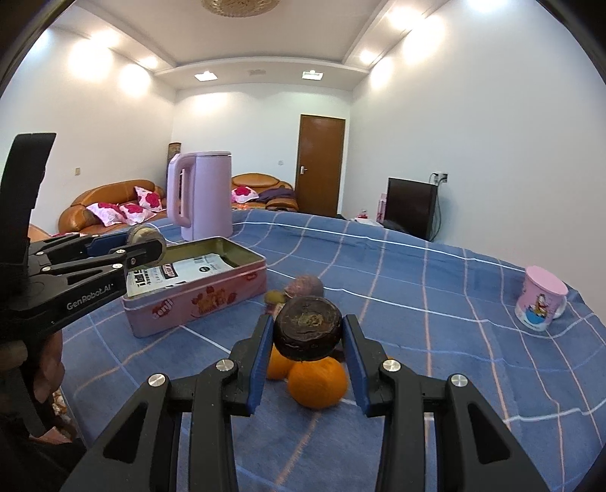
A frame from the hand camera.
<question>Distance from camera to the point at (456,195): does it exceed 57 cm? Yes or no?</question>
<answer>yes</answer>
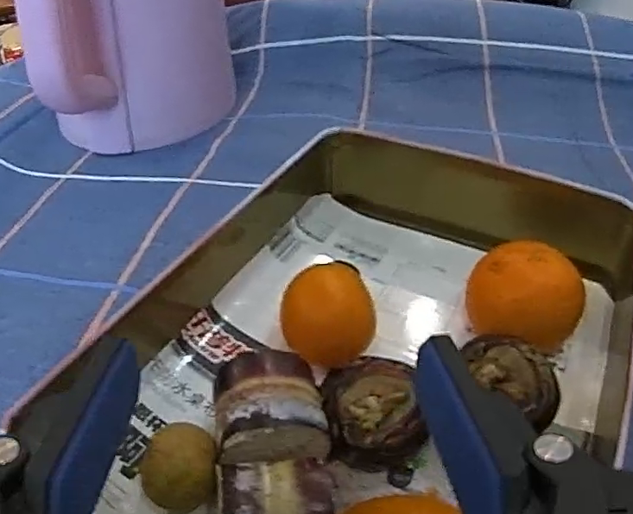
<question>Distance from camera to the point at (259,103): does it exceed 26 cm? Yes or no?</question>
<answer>yes</answer>
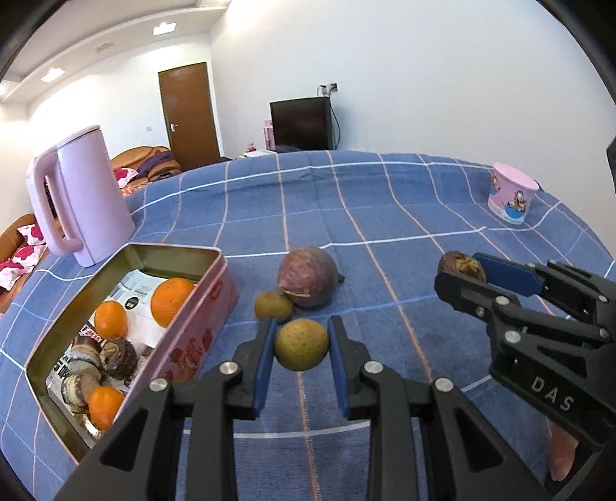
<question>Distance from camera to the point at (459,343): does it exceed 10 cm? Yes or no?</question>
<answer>yes</answer>
